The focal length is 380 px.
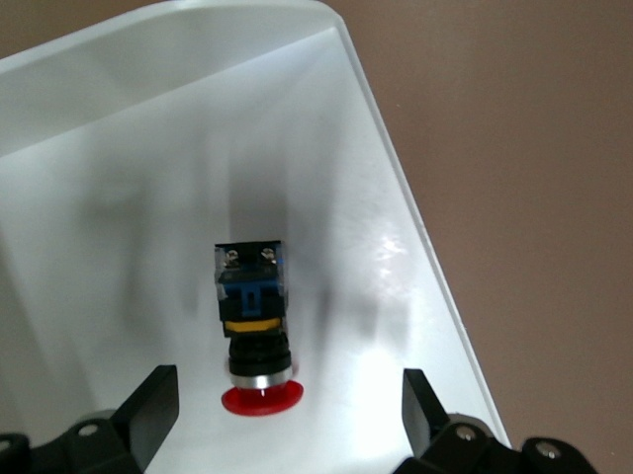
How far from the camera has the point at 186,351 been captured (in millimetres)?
206

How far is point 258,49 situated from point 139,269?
13.4cm

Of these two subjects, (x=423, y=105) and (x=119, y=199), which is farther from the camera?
(x=423, y=105)

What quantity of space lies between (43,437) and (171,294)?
4.09 inches

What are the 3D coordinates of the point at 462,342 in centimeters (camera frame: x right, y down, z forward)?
(7.5, 5.4, 20.0)

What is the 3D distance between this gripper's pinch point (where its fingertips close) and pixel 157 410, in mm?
56

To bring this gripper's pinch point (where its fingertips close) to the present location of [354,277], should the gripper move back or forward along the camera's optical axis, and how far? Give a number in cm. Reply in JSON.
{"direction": "forward", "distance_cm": 3.8}

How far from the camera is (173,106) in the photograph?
206 mm

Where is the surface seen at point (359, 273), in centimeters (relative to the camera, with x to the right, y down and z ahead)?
(2.1, 1.8, 20.2)

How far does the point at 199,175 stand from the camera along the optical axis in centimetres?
20.6

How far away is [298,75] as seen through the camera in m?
0.204

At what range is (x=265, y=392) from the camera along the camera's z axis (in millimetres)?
177

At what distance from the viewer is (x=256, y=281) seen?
0.170 metres

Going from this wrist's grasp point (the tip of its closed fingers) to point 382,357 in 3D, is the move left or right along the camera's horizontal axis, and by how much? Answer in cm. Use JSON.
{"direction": "right", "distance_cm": 4.4}

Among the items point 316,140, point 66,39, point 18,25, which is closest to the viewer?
point 66,39

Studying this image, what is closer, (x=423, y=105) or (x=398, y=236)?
(x=398, y=236)

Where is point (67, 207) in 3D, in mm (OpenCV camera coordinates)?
(-137, -17, 207)

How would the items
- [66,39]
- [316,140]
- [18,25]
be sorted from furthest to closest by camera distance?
1. [18,25]
2. [316,140]
3. [66,39]

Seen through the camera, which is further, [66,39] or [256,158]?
[256,158]

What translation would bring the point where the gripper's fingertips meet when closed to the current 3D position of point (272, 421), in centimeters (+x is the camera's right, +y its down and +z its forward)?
(-1.4, 3.9, 4.1)

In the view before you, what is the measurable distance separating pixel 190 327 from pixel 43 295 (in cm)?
8.3

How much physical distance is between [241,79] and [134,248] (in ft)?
0.356

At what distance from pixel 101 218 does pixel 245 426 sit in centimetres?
13.7

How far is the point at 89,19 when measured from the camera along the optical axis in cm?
29.5

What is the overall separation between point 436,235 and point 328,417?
19.4 centimetres

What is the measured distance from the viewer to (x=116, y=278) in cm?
20.7

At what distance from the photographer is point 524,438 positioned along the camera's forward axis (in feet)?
1.101
